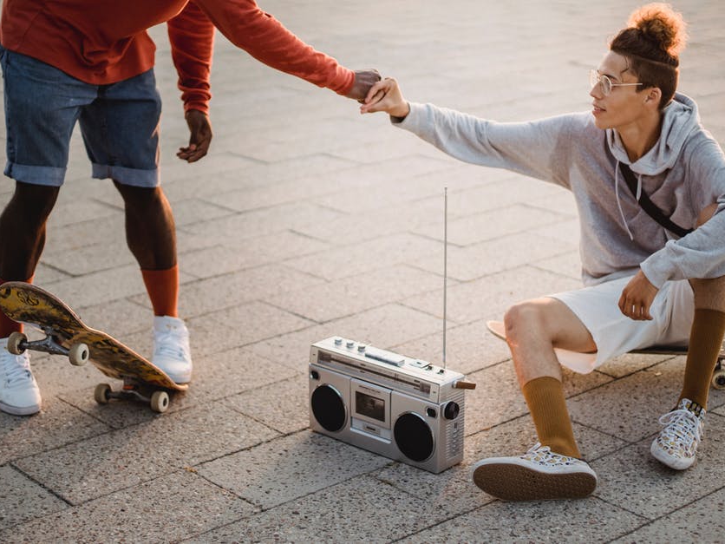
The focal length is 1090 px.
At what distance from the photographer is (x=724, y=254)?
294cm

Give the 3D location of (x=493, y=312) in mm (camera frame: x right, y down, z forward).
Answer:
(500, 155, 4141)

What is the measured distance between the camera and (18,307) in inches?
123

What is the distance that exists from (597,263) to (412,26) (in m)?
8.12

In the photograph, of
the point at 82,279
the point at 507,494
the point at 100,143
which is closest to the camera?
the point at 507,494

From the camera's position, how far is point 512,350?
3141 mm

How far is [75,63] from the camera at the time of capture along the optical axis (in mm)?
3149

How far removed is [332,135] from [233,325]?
3.02m

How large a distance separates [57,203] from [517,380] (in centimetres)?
298

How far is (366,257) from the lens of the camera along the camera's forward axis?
4.78m

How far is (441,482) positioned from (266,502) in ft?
1.55

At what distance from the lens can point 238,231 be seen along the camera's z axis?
515 centimetres

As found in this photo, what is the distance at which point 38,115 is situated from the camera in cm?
314

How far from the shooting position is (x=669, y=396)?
340cm

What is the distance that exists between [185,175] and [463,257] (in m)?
1.98

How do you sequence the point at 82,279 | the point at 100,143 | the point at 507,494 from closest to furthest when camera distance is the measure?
the point at 507,494
the point at 100,143
the point at 82,279

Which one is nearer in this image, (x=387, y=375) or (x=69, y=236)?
(x=387, y=375)

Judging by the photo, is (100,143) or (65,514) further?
(100,143)

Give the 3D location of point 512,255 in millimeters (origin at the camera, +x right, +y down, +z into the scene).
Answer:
(659, -72, 4764)

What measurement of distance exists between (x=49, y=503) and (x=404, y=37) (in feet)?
26.8

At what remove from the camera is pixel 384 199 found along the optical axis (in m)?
5.60

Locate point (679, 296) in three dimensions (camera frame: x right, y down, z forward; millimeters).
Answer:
(960, 73, 3289)

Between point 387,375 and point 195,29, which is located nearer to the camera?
point 387,375
